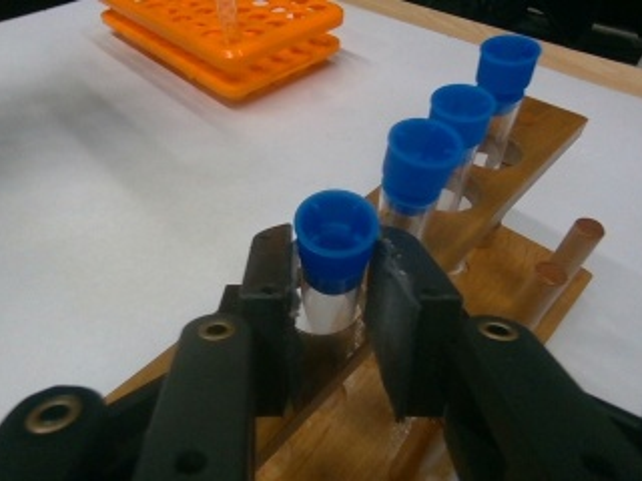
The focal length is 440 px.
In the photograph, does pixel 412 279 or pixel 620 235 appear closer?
pixel 412 279

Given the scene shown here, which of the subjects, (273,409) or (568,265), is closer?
(273,409)

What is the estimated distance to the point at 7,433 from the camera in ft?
0.17

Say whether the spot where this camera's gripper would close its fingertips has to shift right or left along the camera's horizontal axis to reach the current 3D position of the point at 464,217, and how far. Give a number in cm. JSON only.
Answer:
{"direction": "right", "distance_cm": 4.4}

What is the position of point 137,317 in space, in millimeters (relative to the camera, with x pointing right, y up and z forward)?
(-92, -39, 211)

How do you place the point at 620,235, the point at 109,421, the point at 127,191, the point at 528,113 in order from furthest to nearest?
the point at 127,191
the point at 620,235
the point at 528,113
the point at 109,421

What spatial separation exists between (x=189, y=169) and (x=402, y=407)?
24.8 cm

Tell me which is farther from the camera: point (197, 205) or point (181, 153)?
point (181, 153)

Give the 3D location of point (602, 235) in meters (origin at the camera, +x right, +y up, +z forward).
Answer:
(0.094, 0.002, 0.153)

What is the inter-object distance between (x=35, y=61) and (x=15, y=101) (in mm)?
78

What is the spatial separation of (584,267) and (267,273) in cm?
21.4

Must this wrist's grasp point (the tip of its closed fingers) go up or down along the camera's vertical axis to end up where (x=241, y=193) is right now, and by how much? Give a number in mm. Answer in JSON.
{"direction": "up", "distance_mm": 38}

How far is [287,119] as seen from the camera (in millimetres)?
332

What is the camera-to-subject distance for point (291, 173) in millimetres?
288

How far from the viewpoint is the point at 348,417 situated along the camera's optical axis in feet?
0.54

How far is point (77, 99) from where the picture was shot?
0.35 meters

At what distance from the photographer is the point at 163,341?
0.664 ft

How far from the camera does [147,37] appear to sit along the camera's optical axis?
379mm

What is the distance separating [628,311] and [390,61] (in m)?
0.28

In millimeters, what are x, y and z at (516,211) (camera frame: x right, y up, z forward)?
(114, 17, 265)

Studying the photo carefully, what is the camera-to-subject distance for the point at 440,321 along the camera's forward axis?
7.3cm

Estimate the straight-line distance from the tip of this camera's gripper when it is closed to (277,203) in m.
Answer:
0.16

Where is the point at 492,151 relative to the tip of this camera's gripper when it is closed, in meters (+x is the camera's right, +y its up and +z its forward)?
(0.057, 0.039, 0.038)

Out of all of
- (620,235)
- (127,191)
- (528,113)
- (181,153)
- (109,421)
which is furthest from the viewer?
(181,153)

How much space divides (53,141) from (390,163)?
0.31 metres

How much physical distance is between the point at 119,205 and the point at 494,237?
21.8cm

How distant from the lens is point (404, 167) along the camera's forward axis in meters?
0.10
